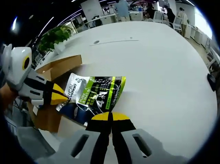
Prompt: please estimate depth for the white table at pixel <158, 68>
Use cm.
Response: From the lens, the white table at pixel <158, 68> is about 19.2 cm away.

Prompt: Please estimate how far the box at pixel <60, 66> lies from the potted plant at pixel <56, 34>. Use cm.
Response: The 3D distance between the box at pixel <60, 66> and the potted plant at pixel <56, 34> comes to 50.8 cm.

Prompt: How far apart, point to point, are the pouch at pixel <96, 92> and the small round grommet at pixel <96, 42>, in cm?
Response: Between the pouch at pixel <96, 92> and the small round grommet at pixel <96, 42>, the distance is 37.0 cm.

